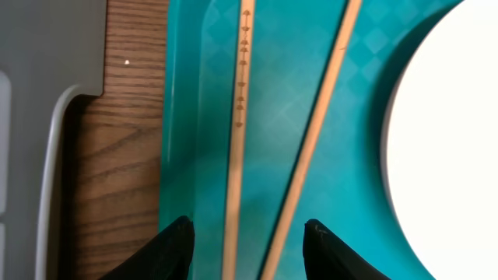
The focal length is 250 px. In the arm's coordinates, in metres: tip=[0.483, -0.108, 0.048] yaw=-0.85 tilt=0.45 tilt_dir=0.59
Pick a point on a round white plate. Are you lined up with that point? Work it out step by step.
Round white plate: at (441, 128)
Going straight down, the gripper lands at: (242, 200)
Error right in the picture ≈ 0.113 m
Error up in the picture ≈ 0.042 m
Picture right, in the arm's axes = (cos(yaw), sin(yaw)) = (cos(-0.85), sin(-0.85)) = (0.660, -0.751)
Picture up, in the arm's axes = (-sin(yaw), cos(yaw)) = (0.751, 0.660)
Move = error right × picture right + error up × picture up = 0.113 × (0.660, -0.751) + 0.042 × (0.751, 0.660) = (0.106, -0.057) m
Goal = tip + move = (0.483, -0.108) + (0.106, -0.057) = (0.589, -0.165) m
Length of the move = √(0.106² + (-0.057)²) = 0.120 m
Lined up (within 0.02 m)? 0.120 ≥ 0.02, so no
